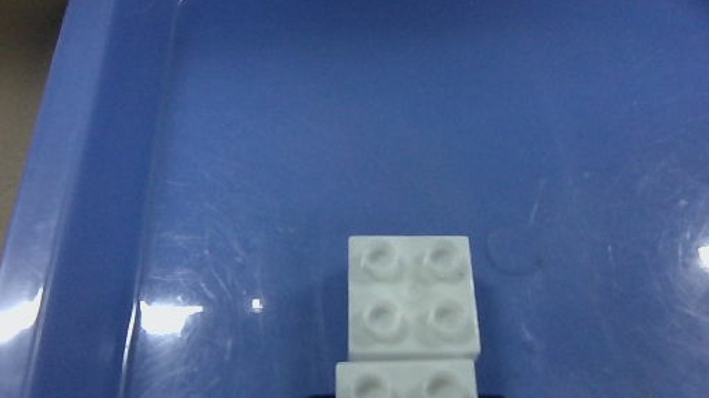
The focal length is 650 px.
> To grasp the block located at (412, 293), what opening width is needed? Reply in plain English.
Around 0.031 m, I'd say.
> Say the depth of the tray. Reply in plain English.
That's 0.227 m.
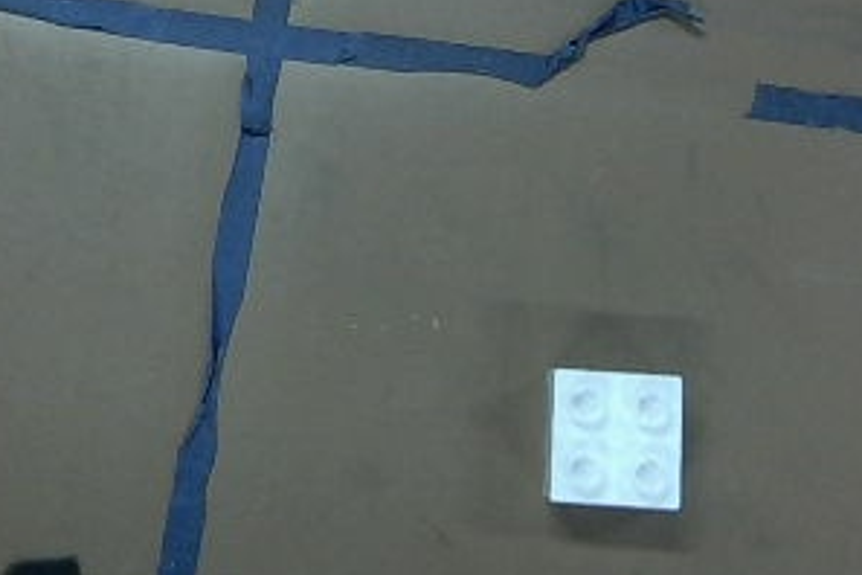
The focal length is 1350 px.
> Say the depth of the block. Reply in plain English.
That's 0.330 m.
